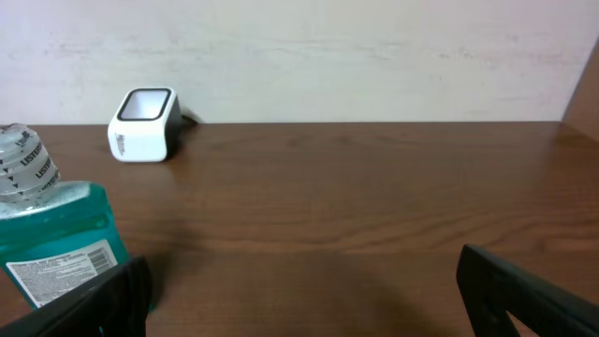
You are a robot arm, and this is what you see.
1. how far forward must the claw go to be level with the teal mouthwash bottle
[millimetres]
77 mm
2. Side of the teal mouthwash bottle with respect to the end effector: left or right?
Left
